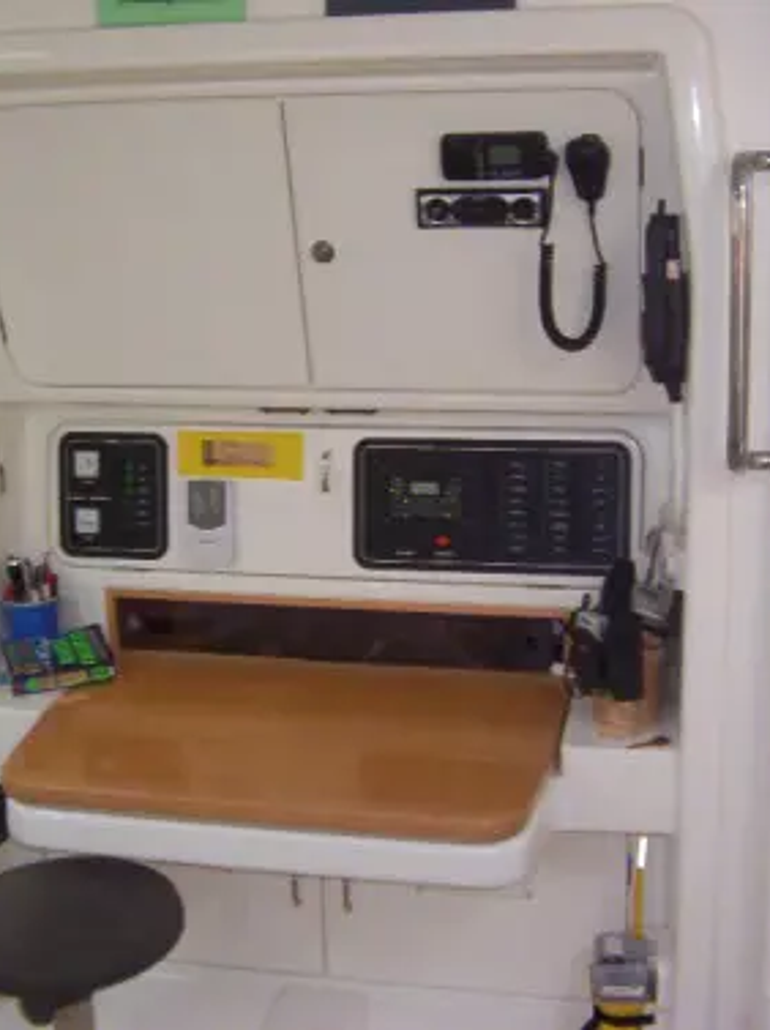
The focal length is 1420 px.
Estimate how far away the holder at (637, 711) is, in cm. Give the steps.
Edges: (645, 630), (639, 742)
Actual span: about 15.9 cm
Span in the image = sqrt((645 - 639)^2 + (742 - 630)^2) = 112 px
Distance from the camera = focal length * actual span / span in the image = 1420 * 15.9 / 112 = 201.6 cm
